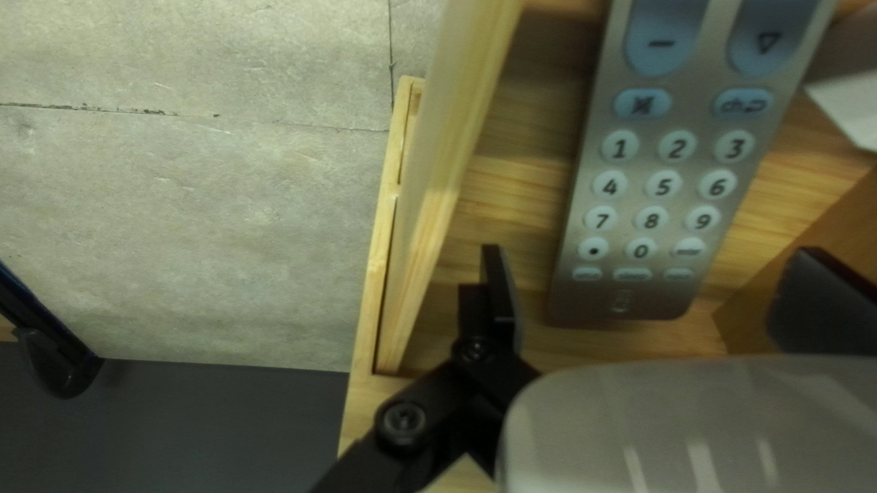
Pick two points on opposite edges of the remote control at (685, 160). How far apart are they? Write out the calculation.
Physical span ≈ 4.9 cm
Opposite edges: (581, 137), (753, 175)
Span in the image = √((753 - 581)² + (175 - 137)²) = 176 px
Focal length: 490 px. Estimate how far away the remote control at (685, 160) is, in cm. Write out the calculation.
Depth = focal length · physical span / span in the image = 490 · 4.9 / 176 = 13.6 cm
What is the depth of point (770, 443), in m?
0.07
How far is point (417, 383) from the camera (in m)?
0.10
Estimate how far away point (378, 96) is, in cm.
24.8
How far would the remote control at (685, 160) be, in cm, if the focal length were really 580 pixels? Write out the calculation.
Depth = focal length · physical span / span in the image = 580 · 4.9 / 176 = 16.1 cm
